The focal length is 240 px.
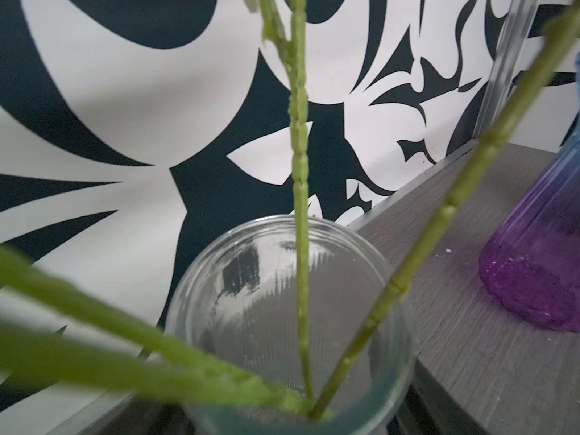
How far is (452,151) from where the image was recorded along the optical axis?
578 mm

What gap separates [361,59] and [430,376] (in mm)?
339

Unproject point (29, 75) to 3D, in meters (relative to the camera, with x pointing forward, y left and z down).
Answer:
(0.154, 0.169, -0.086)

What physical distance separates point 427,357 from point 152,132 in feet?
1.063

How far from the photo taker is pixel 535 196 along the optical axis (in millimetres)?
221

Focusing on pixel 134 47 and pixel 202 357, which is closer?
pixel 202 357

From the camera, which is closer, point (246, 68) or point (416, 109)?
point (246, 68)

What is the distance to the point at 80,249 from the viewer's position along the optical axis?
0.686ft

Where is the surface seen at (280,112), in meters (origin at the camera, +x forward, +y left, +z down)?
(0.271, 0.010, -0.112)

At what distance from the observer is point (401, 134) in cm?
43.0

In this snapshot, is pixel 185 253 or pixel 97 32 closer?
pixel 97 32

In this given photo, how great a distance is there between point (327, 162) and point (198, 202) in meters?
0.185

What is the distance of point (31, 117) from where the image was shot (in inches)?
6.36

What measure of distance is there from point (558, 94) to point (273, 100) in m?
0.636

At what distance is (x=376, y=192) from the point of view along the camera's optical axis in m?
0.447

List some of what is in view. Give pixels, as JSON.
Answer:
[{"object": "clear vase", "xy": [244, 312]}]

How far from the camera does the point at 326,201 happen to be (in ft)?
1.233

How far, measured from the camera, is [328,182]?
1.189 feet
